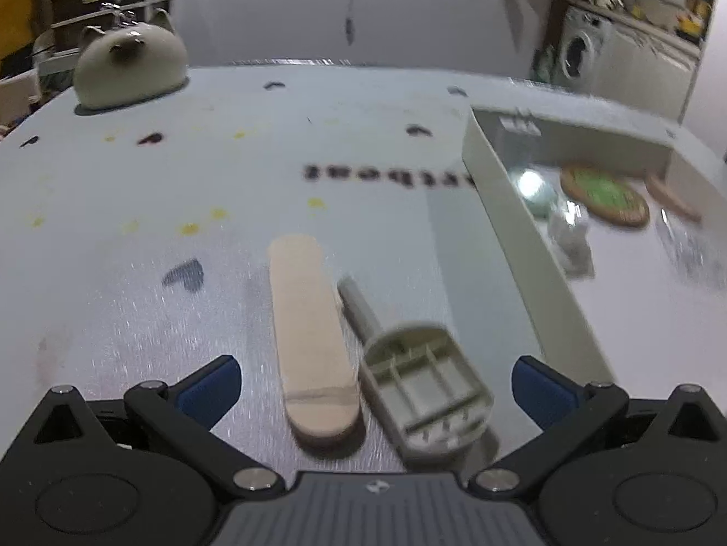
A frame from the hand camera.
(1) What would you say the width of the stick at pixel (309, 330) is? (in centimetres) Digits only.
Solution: 3.4
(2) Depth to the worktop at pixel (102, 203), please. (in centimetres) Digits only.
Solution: 29.0
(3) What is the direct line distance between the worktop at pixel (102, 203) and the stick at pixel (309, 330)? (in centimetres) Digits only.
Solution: 23.3
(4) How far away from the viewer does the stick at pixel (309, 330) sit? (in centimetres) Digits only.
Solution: 20.3
